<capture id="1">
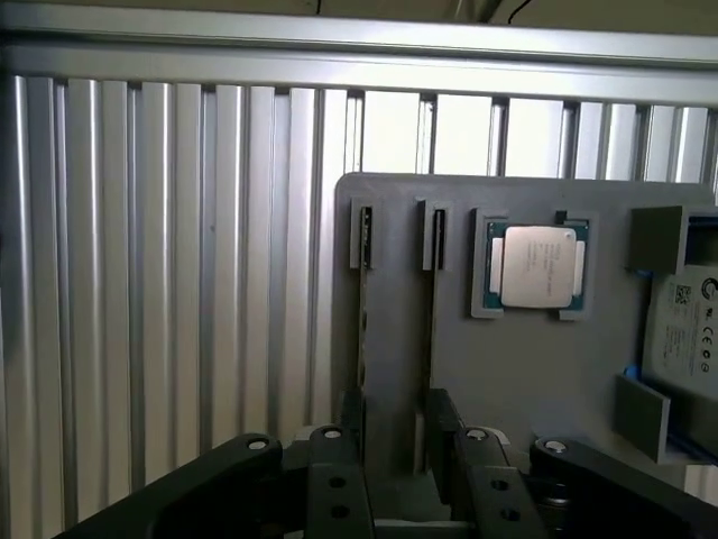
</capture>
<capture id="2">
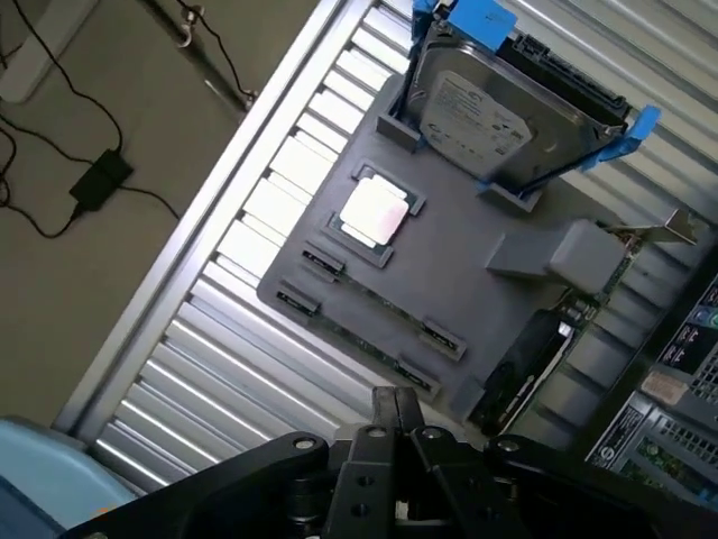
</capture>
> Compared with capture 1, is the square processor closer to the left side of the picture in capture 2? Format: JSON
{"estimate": "yes"}
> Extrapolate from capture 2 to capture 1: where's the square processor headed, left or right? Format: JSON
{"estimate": "right"}
